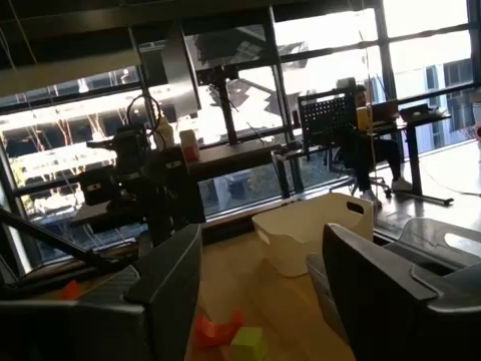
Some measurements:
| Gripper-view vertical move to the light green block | down |
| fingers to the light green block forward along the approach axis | 18.1 cm |
